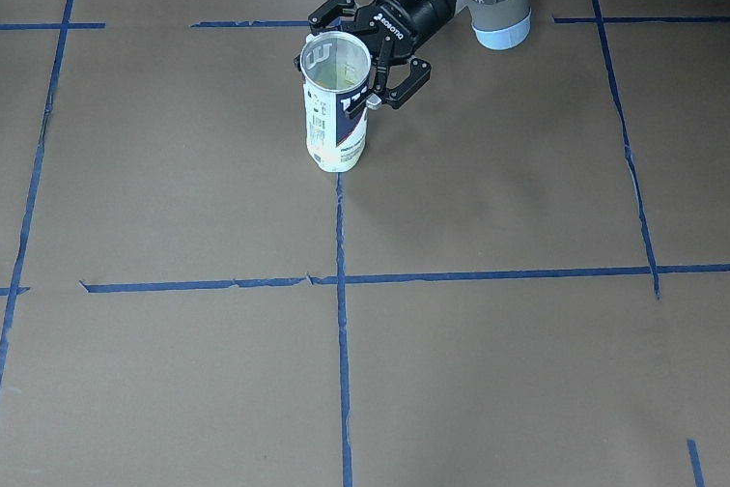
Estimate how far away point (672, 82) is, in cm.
97.5
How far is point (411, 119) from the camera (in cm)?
93.2
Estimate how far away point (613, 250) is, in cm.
86.8
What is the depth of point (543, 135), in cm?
92.8
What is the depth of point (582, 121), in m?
0.95
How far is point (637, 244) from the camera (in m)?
0.87
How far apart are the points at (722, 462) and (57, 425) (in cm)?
75.6
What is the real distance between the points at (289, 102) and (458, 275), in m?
0.34
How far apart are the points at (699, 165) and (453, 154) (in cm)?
34.3
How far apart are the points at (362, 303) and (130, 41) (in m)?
0.51
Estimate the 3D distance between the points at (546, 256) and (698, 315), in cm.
20.1
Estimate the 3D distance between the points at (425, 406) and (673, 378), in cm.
30.3
